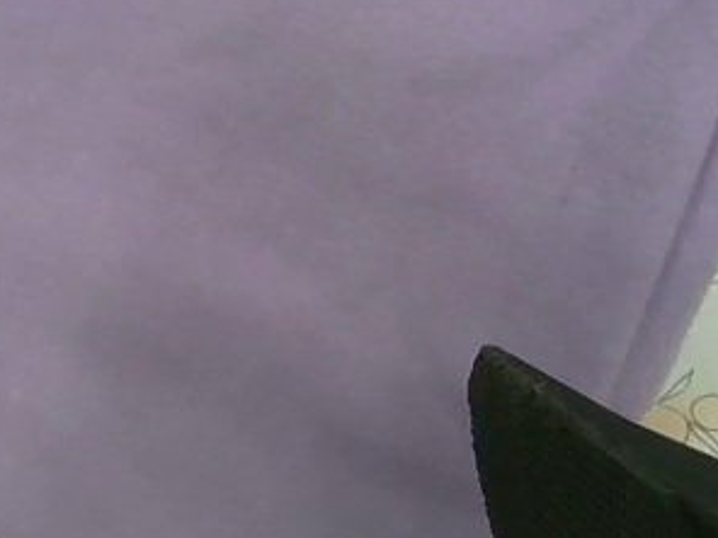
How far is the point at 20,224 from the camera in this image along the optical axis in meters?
0.219

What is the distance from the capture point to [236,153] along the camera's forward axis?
211mm

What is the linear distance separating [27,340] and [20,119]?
5.3 cm

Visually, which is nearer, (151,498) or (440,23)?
(440,23)

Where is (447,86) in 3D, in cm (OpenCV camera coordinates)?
(1.8, -3.8, 20.2)

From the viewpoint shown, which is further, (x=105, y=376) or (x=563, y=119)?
(x=105, y=376)

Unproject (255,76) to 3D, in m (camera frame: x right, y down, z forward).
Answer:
(-0.023, -0.042, 0.208)

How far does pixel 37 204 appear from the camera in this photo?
0.713ft

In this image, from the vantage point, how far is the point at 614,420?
0.386 feet

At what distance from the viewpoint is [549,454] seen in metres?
0.119

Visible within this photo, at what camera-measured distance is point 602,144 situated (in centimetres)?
19.9

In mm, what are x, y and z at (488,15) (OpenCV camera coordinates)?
(26, -51, 199)

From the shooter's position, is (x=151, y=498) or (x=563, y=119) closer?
(x=563, y=119)

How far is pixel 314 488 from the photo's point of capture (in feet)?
0.721

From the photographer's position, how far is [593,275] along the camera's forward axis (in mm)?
204

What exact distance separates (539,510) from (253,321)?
0.104 meters

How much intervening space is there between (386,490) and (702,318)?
0.251 feet

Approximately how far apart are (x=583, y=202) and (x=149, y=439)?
0.110 meters

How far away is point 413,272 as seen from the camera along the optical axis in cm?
20.9

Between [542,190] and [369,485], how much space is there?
0.246 feet

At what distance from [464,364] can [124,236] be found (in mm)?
81
